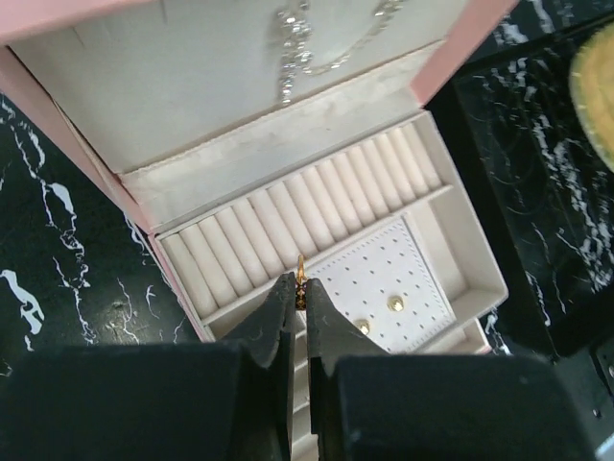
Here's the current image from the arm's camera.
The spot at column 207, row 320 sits 245 millimetres from the camera.
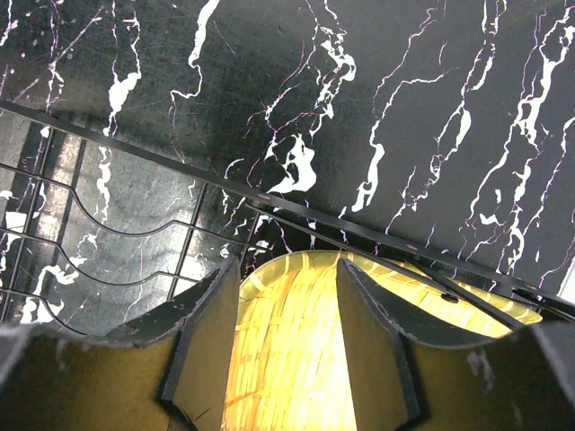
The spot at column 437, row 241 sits 279 millimetres from the camera.
